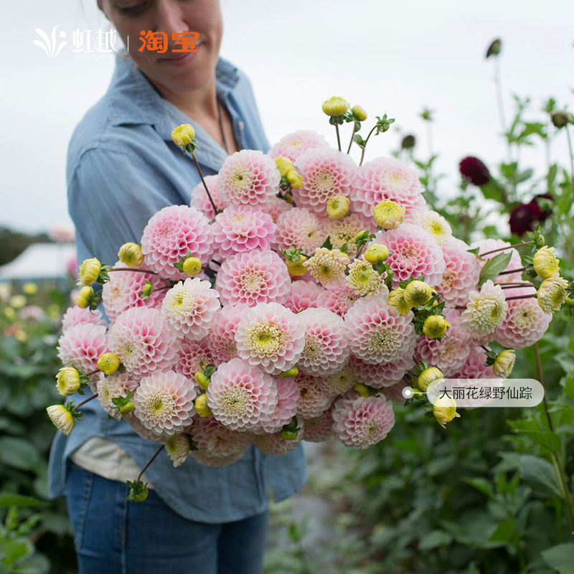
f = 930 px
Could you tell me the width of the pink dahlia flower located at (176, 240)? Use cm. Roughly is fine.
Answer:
8 cm
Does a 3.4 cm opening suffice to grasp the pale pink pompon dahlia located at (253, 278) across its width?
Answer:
no
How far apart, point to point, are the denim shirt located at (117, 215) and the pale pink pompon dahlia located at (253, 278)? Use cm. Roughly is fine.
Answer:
24 cm
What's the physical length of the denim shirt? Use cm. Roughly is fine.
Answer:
63 cm
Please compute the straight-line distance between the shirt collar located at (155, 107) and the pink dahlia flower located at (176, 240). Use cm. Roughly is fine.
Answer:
32 cm
